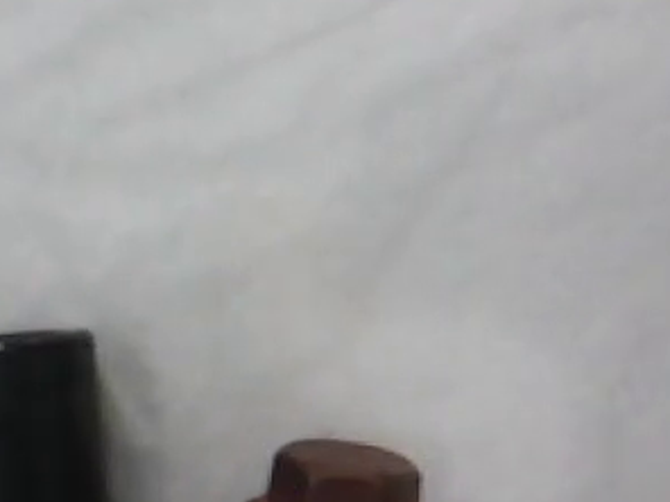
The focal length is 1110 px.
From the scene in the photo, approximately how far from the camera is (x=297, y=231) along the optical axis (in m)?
0.119

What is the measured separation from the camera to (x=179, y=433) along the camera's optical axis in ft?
0.386

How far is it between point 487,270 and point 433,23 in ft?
0.089

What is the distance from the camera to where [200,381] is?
11.8 cm

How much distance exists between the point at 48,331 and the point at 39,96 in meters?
0.024

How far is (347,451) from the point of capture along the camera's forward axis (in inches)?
4.37

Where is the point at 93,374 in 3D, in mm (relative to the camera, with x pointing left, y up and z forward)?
(24, -12, 110)

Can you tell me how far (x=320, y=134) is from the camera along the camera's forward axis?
11.9 cm

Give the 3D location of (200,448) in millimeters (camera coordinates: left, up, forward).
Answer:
(15, -21, 118)

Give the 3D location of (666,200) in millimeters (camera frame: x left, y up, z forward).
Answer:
(-37, 6, 125)

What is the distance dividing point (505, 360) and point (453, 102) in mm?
29

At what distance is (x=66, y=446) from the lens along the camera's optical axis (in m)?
0.105

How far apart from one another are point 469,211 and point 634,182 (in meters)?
0.019

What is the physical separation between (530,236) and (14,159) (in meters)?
0.056

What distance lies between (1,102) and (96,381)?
3.0cm

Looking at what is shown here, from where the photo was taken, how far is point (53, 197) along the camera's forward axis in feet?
0.378

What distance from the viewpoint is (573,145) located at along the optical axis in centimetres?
12.3

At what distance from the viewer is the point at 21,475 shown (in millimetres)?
102
